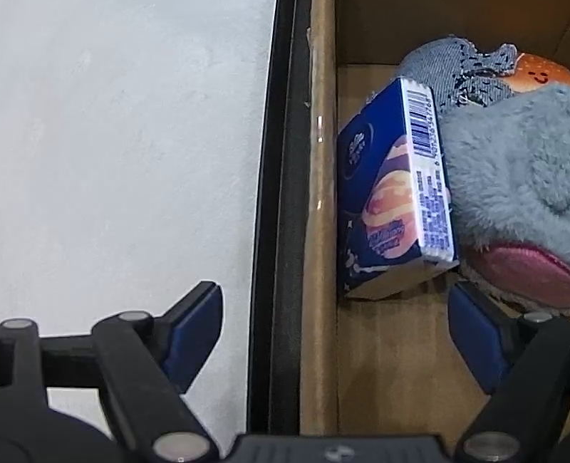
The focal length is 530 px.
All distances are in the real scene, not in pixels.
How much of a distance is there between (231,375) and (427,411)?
0.08 meters

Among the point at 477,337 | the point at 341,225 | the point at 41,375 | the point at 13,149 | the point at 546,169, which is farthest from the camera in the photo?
the point at 13,149

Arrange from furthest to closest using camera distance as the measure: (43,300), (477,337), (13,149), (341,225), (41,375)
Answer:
(13,149) > (43,300) > (341,225) > (477,337) > (41,375)

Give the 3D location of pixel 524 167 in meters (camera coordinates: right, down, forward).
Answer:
(0.077, -0.020, 0.159)

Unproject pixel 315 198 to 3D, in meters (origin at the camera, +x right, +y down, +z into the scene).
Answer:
(0.008, -0.008, 0.133)

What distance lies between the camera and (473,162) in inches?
6.73

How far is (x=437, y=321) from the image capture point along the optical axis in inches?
7.90

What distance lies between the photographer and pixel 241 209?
23.7 cm

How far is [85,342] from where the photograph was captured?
9.6 cm

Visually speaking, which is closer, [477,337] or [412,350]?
[477,337]

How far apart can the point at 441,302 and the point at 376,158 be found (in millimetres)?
65

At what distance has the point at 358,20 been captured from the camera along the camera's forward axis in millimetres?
228

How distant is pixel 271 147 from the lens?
230 millimetres

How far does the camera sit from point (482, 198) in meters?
0.16

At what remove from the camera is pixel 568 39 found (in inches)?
8.70

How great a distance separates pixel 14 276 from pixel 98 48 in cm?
14.1

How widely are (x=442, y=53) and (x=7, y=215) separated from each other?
226mm

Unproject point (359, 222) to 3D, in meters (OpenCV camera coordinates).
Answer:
(0.026, -0.003, 0.185)

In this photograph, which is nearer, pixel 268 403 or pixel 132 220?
pixel 268 403

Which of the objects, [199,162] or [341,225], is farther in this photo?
[199,162]

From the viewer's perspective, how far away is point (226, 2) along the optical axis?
0.29 metres

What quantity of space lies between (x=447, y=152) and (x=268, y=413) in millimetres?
120
